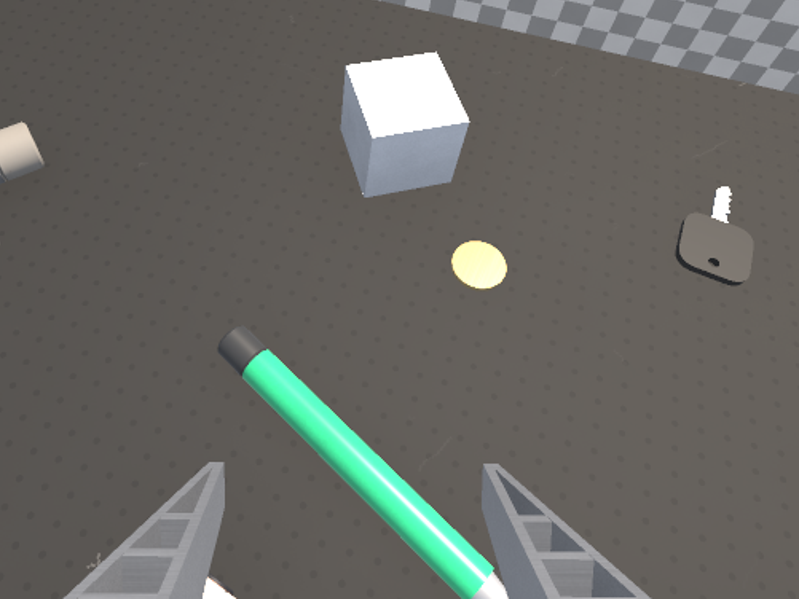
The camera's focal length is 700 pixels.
Measured at the fingertips, my distance to the marker seen at (362, 469) is 1.8 centimetres.
The key lies to the gripper's right.
The TCP, moving up or down in the tool frame to center on the cube, needs to go 9.1 centimetres up.
The Euclidean distance from the gripper fingertips to the coin is 9.8 centimetres.
